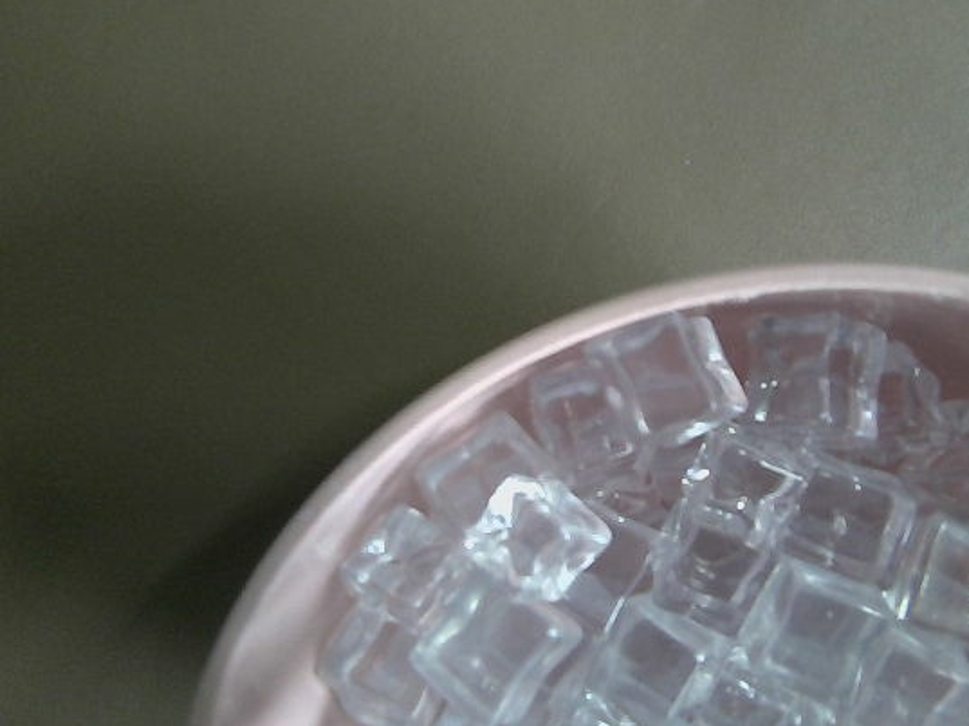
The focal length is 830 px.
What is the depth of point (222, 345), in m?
0.21
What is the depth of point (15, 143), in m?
0.20
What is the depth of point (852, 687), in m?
0.17
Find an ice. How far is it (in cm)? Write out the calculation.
Pixel: (535, 535)
Edge pixels: (490, 498), (579, 575)
Apparent size = √((579 − 490)² + (575 − 498)²) = 118 px
True size ≈ 2.3 cm
Distance = focal length × true size ÷ apparent size = 830 × 2.3 ÷ 118 = 16.2 cm
